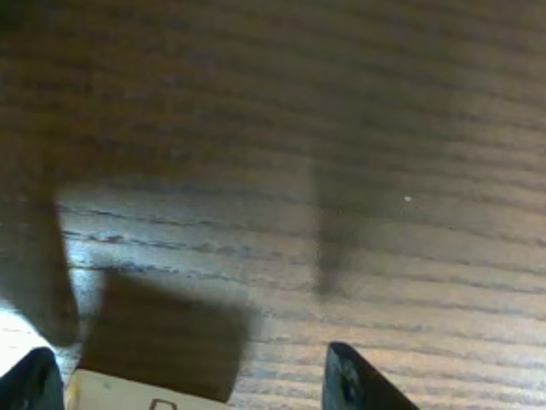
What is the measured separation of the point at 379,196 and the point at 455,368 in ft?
0.146

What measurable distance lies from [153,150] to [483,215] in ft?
0.200

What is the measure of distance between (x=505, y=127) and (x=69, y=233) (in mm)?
75

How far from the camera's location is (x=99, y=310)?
0.330ft

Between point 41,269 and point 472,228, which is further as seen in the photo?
point 472,228

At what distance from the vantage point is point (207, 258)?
0.102 meters

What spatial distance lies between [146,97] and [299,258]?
39 mm

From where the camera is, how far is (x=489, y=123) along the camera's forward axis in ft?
0.351

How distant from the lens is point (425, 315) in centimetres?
12.1

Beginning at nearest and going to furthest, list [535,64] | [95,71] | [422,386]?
[95,71]
[535,64]
[422,386]

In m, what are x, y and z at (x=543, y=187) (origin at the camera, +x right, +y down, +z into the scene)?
(0.047, -0.003, 0.116)

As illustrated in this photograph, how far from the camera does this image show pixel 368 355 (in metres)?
0.121

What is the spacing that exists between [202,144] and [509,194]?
5.7 centimetres

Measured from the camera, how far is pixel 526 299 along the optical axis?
12.6 centimetres

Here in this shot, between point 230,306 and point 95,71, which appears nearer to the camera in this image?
point 95,71

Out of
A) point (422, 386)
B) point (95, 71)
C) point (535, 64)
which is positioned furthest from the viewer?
point (422, 386)

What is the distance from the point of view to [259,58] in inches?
3.56

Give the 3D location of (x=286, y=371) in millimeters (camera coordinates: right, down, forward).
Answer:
(2, 31, 117)

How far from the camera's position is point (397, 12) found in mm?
94

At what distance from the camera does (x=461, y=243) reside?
0.116m

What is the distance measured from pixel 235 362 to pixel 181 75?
0.055 meters

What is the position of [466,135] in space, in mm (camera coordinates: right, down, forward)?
(32, -12, 107)

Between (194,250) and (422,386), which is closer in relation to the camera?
(194,250)
